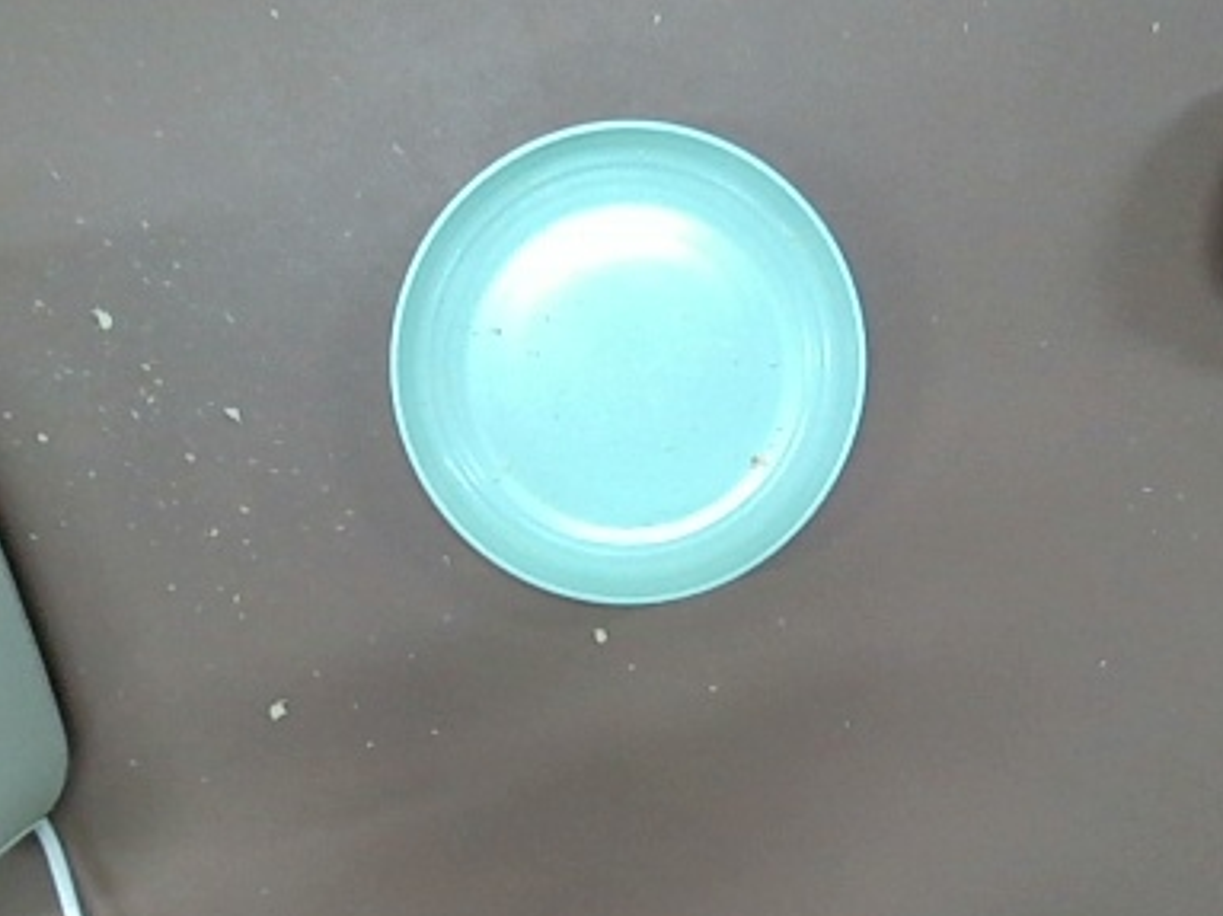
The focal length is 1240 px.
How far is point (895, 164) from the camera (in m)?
0.523
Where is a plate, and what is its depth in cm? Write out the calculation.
Position in the image: (627, 343)
Endpoints: (627, 122), (627, 601)
Apparent size = 601 − 122 = 479 px
Physical size ≈ 19.8 cm
Distance = focal length × physical size ÷ apparent size = 1240 × 19.8 ÷ 479 = 51.3 cm
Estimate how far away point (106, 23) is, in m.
0.494
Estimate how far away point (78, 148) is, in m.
0.504
